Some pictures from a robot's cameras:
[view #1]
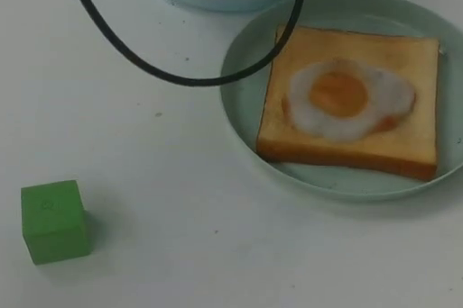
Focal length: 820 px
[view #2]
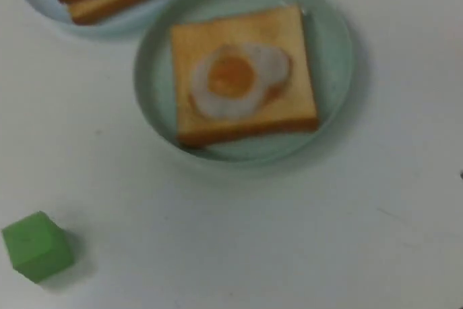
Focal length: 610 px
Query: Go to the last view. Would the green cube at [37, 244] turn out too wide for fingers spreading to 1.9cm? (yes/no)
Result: Yes
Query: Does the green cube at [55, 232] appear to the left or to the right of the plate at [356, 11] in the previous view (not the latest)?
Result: Left
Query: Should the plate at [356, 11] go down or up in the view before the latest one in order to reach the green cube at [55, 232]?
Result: Down
